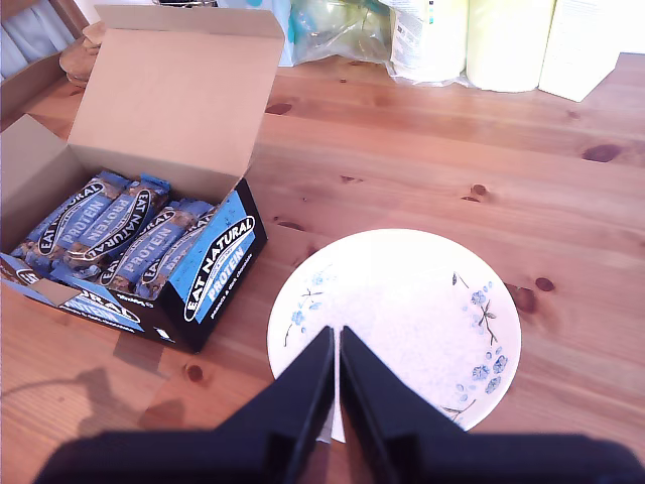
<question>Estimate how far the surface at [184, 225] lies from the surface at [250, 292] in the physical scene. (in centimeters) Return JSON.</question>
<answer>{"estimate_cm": 8.9}</answer>
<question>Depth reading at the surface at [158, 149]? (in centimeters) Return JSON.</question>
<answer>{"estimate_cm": 45.6}</answer>
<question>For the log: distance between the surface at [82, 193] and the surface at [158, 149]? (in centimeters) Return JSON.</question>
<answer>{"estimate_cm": 9.5}</answer>
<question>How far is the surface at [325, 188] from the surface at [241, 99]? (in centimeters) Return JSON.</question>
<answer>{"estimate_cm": 14.1}</answer>
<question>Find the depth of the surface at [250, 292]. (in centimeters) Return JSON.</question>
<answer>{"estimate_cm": 44.2}</answer>
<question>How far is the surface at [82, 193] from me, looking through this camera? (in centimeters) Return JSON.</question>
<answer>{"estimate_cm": 47.2}</answer>
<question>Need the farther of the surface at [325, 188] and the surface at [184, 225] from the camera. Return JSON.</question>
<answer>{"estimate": "surface at [325, 188]"}</answer>
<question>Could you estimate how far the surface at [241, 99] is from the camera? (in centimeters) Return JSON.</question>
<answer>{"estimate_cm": 43.6}</answer>
